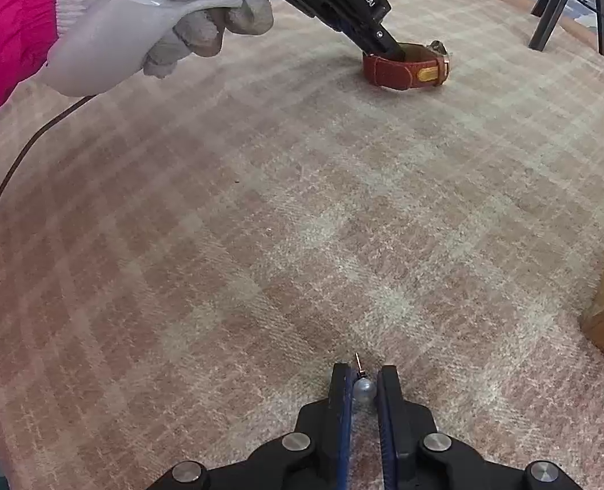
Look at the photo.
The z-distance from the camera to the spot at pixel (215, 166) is 19 centimeters.
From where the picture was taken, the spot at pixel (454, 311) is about 13 centimeters away.
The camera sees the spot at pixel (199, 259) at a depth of 16 centimeters.
